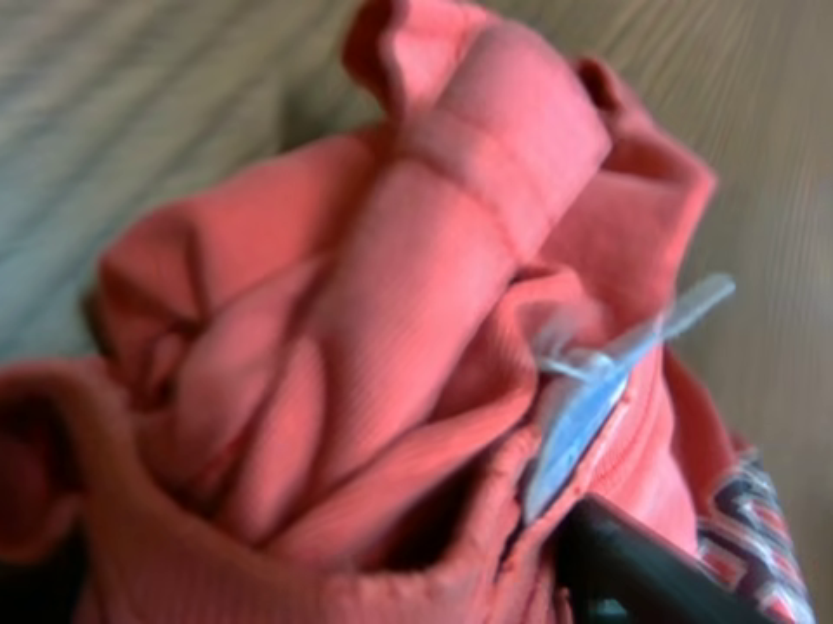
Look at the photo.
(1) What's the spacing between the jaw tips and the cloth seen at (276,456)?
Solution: Distance is 30 mm.
